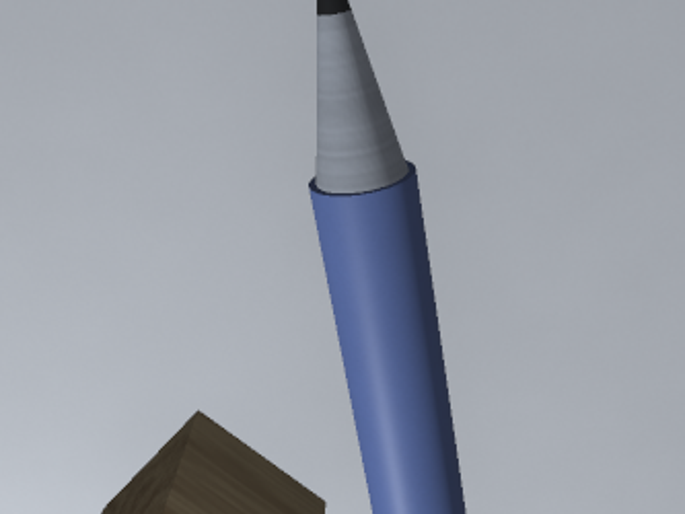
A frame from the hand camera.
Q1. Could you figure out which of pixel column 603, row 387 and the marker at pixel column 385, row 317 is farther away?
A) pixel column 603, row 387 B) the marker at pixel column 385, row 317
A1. A

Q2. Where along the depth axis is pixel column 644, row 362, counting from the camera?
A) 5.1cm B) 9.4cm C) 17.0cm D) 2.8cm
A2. C

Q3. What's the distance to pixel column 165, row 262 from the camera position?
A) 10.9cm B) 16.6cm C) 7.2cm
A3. B

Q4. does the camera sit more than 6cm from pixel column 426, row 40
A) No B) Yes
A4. B

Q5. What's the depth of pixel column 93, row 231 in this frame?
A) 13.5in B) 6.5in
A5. B

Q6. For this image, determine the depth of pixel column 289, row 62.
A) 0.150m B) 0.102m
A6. A

